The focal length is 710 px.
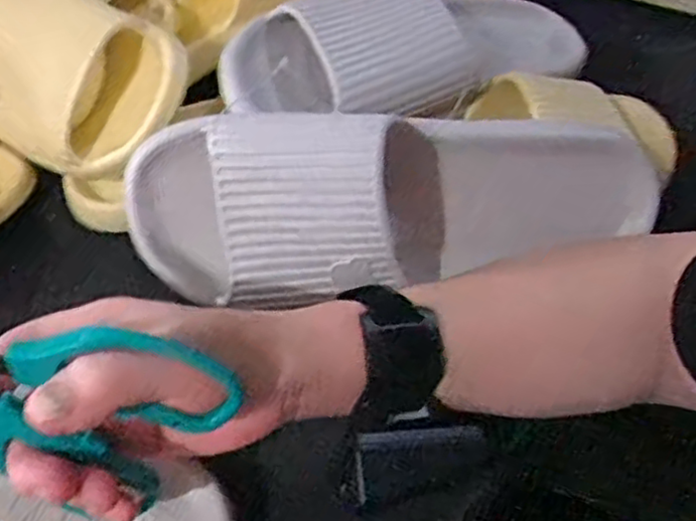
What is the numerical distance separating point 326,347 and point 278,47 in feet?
0.69

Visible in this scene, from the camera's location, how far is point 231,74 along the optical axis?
0.41 metres

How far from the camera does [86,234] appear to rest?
45.5 centimetres

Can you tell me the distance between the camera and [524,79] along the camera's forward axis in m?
0.45

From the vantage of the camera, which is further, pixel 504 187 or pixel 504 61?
pixel 504 61

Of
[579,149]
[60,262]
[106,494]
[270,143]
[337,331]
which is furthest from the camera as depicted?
[60,262]

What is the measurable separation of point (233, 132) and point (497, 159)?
0.470 ft

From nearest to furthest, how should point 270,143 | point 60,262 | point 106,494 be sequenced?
1. point 106,494
2. point 270,143
3. point 60,262

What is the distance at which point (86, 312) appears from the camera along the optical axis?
0.28 meters

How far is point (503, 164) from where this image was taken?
0.39 m

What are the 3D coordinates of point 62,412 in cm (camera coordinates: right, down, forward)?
(-9.7, 5.2, 23.5)

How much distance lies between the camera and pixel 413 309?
12.85 inches

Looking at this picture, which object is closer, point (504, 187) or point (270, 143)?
point (270, 143)

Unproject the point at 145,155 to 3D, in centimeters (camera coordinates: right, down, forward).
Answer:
(-11.1, -5.8, 38.3)

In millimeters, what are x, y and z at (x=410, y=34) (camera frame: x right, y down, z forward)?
(36, -132, 415)

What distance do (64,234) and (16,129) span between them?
2.91 inches

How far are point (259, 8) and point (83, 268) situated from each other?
0.23 m

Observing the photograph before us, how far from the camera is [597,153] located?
1.260 ft

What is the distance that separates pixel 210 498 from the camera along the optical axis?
321 mm

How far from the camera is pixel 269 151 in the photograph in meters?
0.34

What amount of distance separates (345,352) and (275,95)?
18.7 centimetres

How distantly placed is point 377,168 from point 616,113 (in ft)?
0.78

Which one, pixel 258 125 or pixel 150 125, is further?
pixel 150 125
